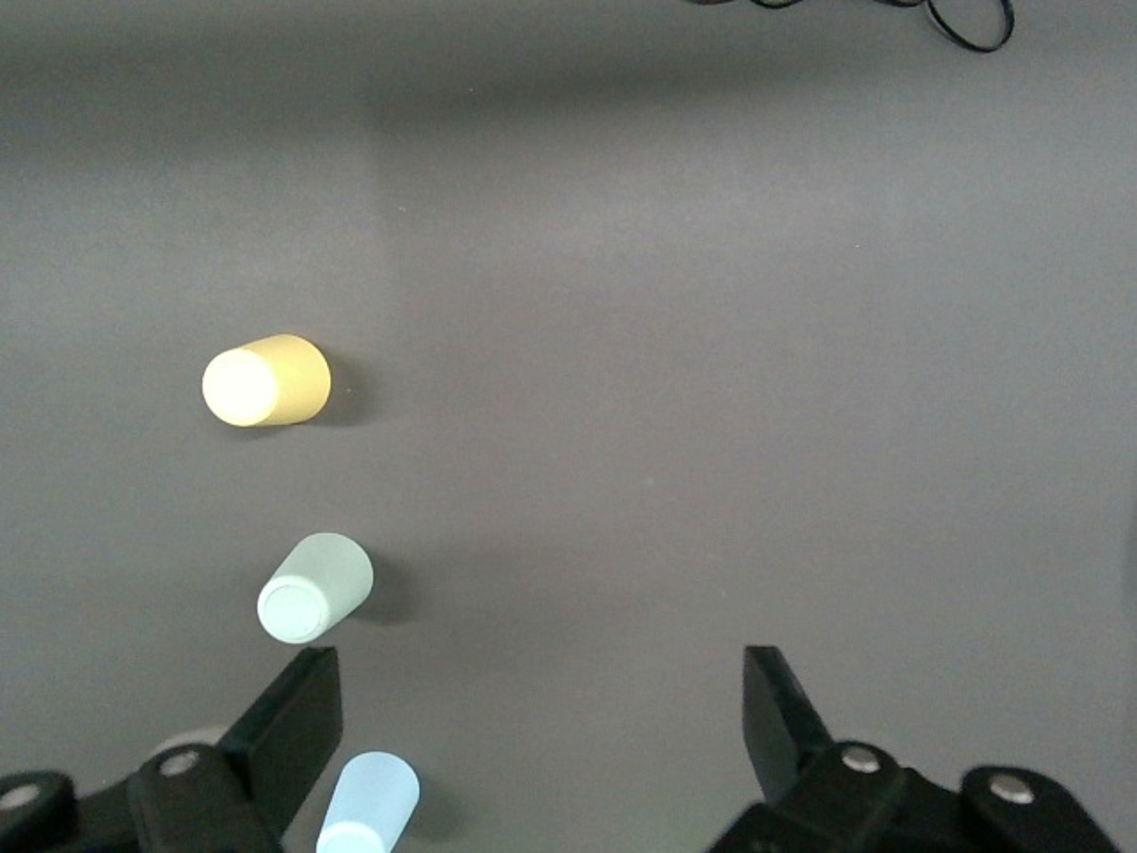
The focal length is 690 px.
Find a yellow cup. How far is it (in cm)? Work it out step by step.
Position in the image: (274, 381)
Endpoints: (203, 380), (329, 380)
Size in the image = 329 − 203 = 126 px
Real size ≈ 10.0 cm
Distance from the camera = focal length × real size / size in the image = 690 × 10.0 / 126 = 54.8 cm
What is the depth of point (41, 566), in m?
0.610
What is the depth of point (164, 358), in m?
0.583
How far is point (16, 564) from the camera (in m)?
0.610
